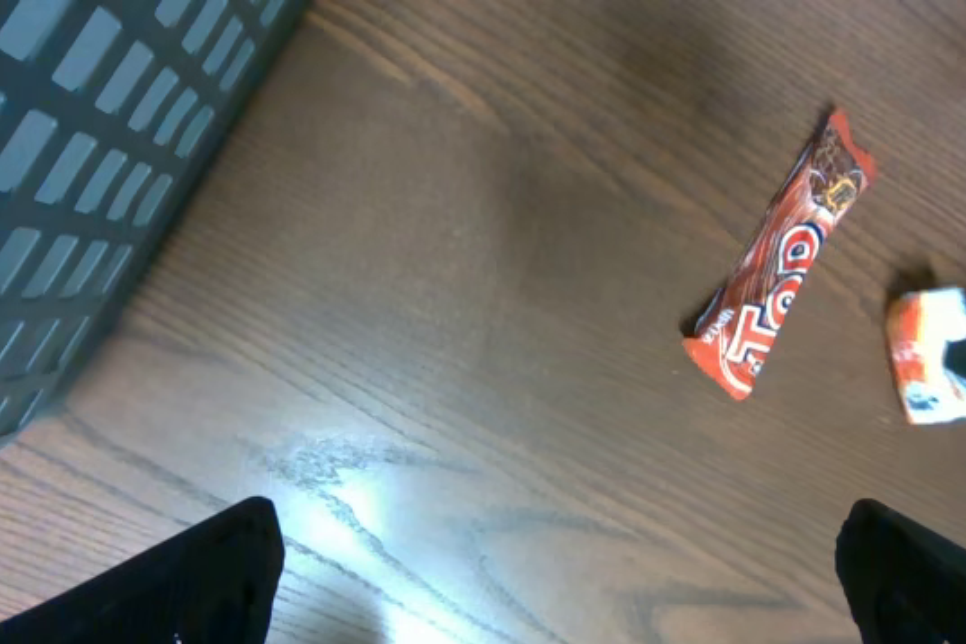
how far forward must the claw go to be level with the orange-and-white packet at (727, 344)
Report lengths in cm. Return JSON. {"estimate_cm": 22.2}
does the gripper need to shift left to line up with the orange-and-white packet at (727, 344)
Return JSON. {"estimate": false}
